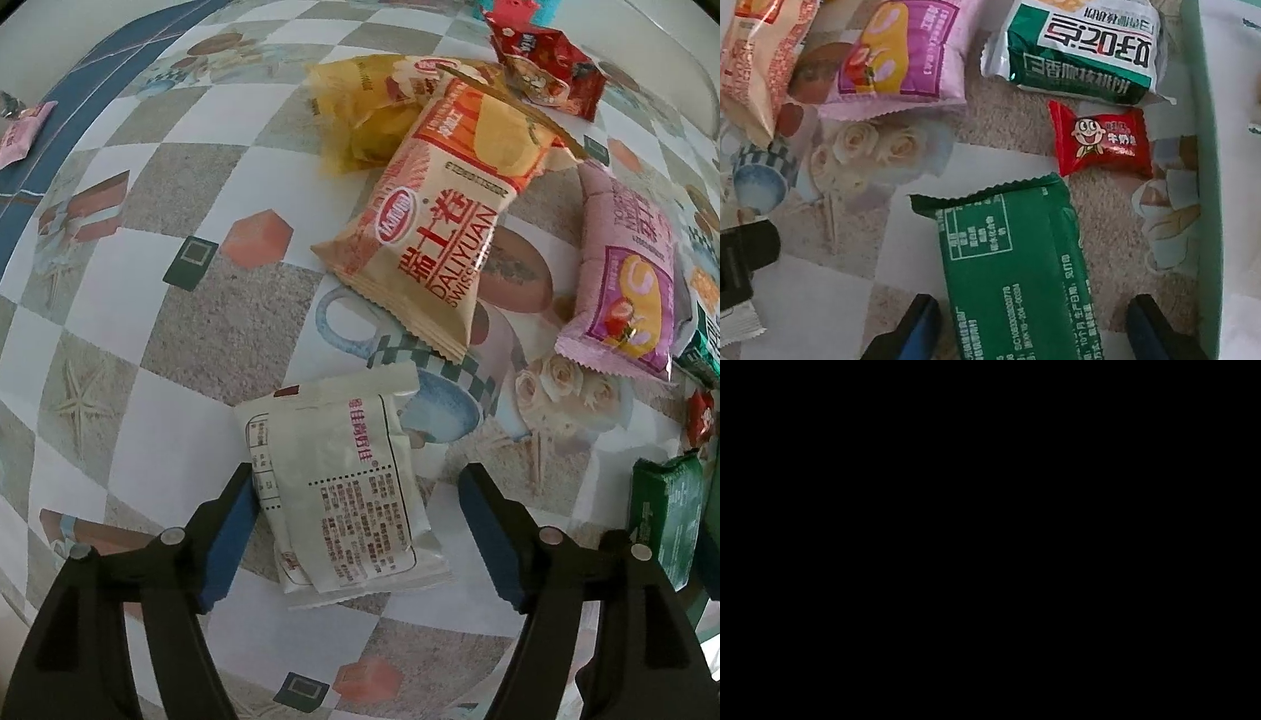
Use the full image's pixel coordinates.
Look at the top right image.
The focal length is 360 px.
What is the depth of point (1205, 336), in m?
0.10
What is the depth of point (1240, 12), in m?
0.14
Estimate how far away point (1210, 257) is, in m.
0.11
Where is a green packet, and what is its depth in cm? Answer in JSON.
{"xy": [1018, 308], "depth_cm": 9.6}
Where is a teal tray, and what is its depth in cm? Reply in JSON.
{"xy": [1207, 168], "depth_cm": 11.7}
